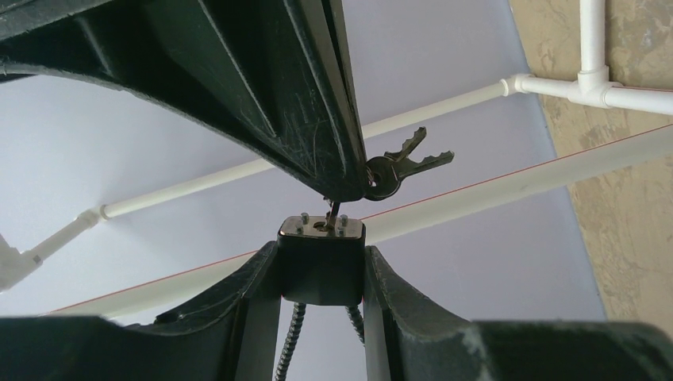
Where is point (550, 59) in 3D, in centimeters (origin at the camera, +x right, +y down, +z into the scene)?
(34.7, -22.4, 56.2)

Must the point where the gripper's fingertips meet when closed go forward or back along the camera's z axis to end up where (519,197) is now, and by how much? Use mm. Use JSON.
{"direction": "forward", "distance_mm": 147}

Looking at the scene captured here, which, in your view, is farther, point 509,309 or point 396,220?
point 509,309

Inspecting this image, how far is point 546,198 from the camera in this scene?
670mm

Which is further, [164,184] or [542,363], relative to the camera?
[164,184]

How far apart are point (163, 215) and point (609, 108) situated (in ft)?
2.577

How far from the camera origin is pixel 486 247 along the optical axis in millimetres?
681

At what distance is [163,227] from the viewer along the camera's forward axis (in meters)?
0.692

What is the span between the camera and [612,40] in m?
0.432

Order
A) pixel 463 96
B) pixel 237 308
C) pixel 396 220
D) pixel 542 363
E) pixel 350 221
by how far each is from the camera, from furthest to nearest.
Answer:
pixel 463 96 > pixel 396 220 > pixel 350 221 > pixel 237 308 > pixel 542 363

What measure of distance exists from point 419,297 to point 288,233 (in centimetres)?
5.8

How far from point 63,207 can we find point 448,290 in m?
0.803

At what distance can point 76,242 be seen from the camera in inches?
27.48

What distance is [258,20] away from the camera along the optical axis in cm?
9.2

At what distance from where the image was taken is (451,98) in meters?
0.651

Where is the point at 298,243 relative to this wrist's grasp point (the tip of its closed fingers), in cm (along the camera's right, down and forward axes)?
(-0.8, -0.6, -2.2)

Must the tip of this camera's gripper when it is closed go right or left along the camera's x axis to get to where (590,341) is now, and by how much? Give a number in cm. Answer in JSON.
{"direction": "right", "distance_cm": 3.2}

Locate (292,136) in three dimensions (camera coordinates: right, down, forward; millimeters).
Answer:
(-16, -18, 110)

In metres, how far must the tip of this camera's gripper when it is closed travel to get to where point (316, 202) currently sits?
0.537

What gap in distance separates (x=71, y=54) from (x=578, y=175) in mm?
342

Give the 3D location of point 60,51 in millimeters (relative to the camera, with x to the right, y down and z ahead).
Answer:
(-83, -42, 100)

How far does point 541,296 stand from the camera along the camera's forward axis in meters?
0.680

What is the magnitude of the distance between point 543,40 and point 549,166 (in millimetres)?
386

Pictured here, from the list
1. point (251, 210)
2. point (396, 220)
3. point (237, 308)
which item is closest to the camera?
point (237, 308)

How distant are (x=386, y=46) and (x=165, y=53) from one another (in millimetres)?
631

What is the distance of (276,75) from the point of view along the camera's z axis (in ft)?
0.329

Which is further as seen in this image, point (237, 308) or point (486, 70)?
point (486, 70)
